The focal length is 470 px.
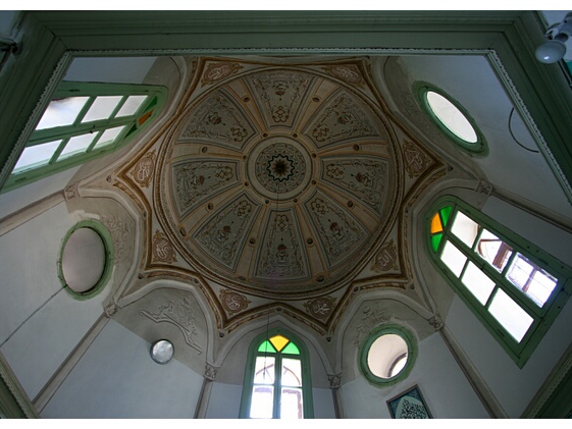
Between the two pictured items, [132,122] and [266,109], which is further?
[266,109]

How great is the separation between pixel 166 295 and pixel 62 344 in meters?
2.86

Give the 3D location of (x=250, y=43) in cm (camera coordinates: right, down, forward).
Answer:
(-34, -164, 447)

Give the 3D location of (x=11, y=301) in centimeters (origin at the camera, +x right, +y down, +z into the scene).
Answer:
(-379, 120, 642)

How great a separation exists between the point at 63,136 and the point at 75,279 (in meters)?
3.13

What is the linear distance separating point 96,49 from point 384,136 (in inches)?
296

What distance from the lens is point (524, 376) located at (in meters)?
6.48

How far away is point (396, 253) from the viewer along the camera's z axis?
10.5 metres

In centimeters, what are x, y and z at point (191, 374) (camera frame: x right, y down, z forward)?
(-188, 317, 925)

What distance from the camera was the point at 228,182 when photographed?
1269 cm

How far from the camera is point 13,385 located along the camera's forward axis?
6.25 meters

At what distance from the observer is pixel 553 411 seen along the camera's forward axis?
18.9 feet

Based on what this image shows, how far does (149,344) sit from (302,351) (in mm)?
3353

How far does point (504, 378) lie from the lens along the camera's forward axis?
688 cm

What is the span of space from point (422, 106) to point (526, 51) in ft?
11.5

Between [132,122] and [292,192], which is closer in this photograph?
[132,122]

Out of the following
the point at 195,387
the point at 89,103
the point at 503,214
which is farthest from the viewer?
the point at 195,387

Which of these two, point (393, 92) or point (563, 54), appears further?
point (393, 92)

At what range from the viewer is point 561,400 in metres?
5.66

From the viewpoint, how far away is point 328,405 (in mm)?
9230

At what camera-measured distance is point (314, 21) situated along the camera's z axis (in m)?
4.31

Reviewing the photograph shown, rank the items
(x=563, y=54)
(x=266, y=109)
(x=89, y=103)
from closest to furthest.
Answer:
(x=563, y=54) < (x=89, y=103) < (x=266, y=109)

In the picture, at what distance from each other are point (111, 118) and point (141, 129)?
1571 mm
